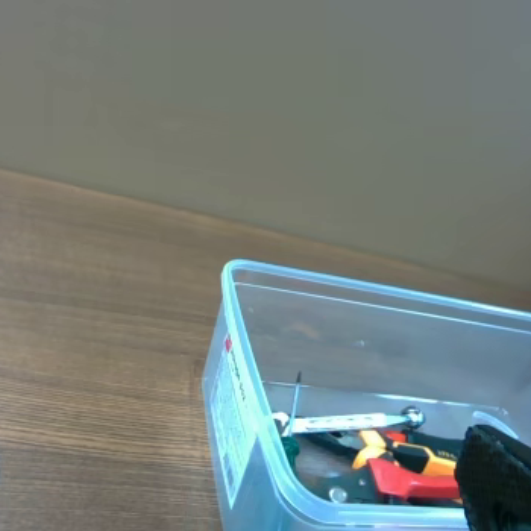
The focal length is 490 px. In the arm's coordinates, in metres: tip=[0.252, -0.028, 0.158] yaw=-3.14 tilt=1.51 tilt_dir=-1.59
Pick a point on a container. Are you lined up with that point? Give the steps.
Container: at (392, 348)
Where the gripper would land if lowered straight down: below the image
Offset right in the image ≈ 0.168 m
Offset up in the image ≈ 0.240 m
Image right, in the arm's axes = (cos(yaw), sin(yaw)) = (cos(-3.14), sin(-3.14)) = (-1.000, -0.002)
Image up, in the arm's axes = (-sin(yaw), cos(yaw)) = (0.002, -1.000)
Move = offset right × image right + offset up × image up = 0.168 × (-1.000, -0.002) + 0.240 × (0.002, -1.000) = (-0.168, -0.240) m
Goal = tip + move = (0.252, -0.028) + (-0.168, -0.240) = (0.084, -0.268) m
Distance to move = √((-0.168)² + (-0.240)²) = 0.293 m
Lined up (within 0.02 m)? 0.293 ≥ 0.02, so no
